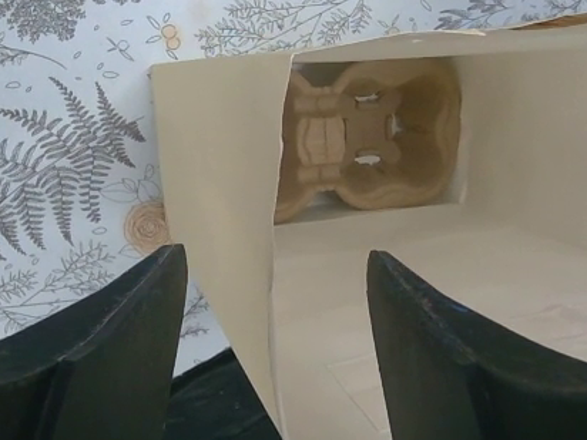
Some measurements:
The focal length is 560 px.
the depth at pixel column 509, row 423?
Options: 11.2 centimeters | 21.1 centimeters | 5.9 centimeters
5.9 centimeters
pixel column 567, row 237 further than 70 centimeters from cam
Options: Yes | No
No
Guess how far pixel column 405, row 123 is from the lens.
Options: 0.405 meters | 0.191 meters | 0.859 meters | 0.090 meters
0.405 meters
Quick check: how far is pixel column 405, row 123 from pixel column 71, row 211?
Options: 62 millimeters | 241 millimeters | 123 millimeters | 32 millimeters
241 millimeters
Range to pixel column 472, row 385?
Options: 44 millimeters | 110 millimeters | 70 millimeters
70 millimeters
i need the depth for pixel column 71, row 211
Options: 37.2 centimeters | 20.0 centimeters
37.2 centimeters
